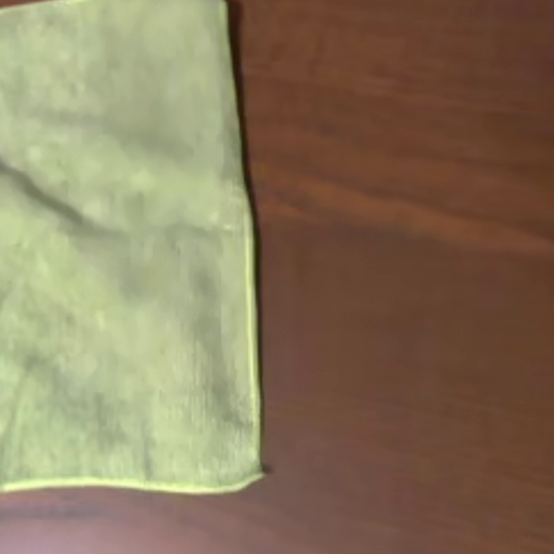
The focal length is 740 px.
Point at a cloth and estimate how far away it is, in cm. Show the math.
Position in the image: (14, 340)
Endpoints: (6, 11), (9, 489)
Size in pixels = √((9 - 6)² + (489 - 11)²) = 478 px
Actual size ≈ 29.2 cm
Distance from the camera = focal length · actual size / size in pixels = 740 · 29.2 / 478 = 45.2 cm
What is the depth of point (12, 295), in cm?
42.7
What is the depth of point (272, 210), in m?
0.41
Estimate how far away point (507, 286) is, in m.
0.38
